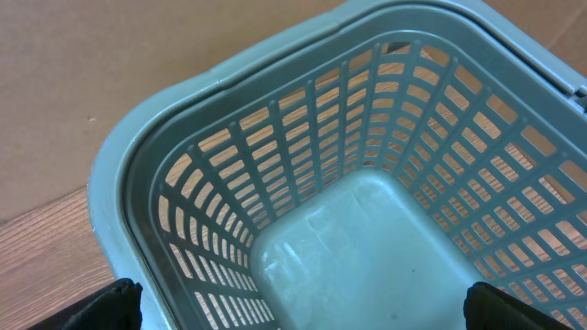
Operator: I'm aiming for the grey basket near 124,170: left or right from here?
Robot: left
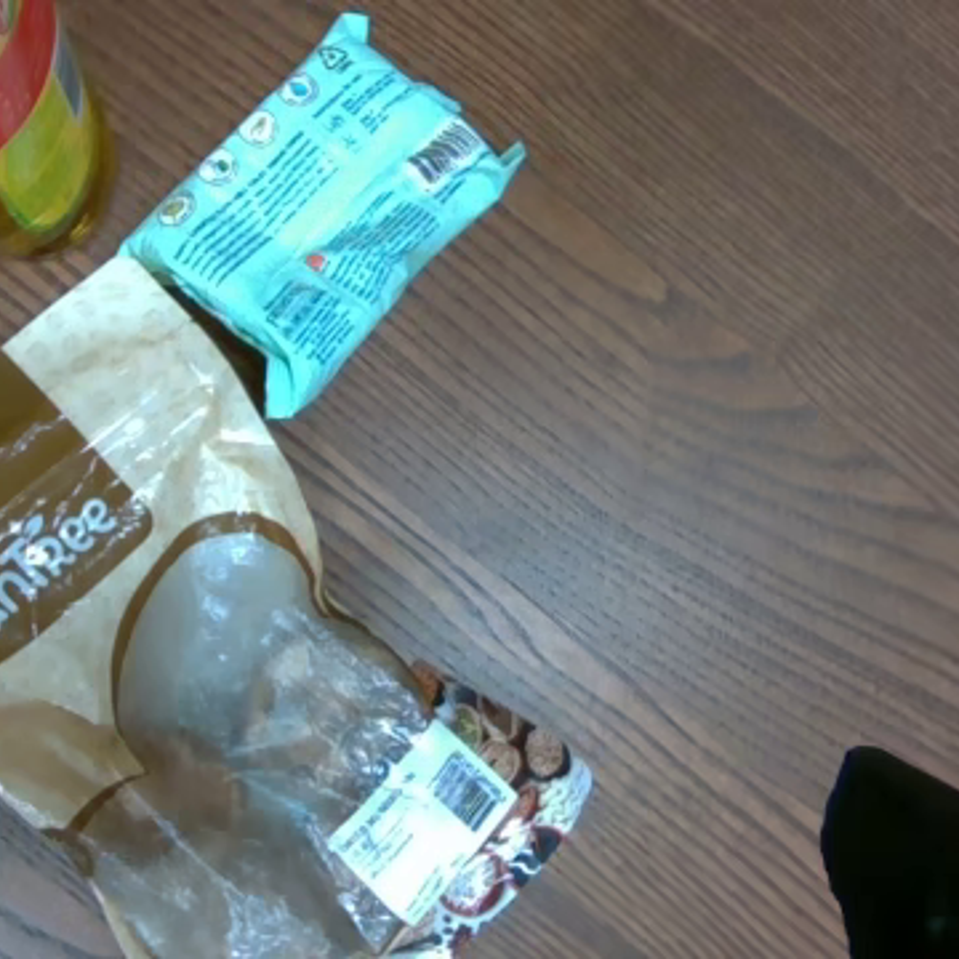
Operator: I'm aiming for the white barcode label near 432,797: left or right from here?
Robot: right
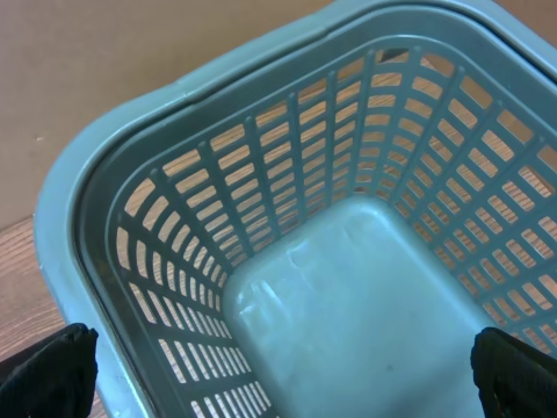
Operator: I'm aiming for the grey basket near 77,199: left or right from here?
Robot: left
